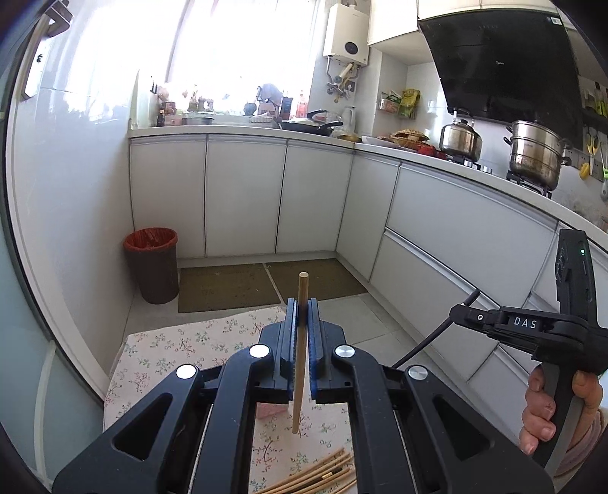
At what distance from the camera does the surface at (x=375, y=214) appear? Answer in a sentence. That's 113.7 centimetres.
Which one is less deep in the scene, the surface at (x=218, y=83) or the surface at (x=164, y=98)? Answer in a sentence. It looks like the surface at (x=164, y=98) is nearer.
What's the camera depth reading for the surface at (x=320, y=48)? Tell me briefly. Approximately 131.7 centimetres.
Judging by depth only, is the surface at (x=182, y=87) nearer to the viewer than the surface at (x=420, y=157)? Nope
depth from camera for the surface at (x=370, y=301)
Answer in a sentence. It's about 121.1 centimetres away.
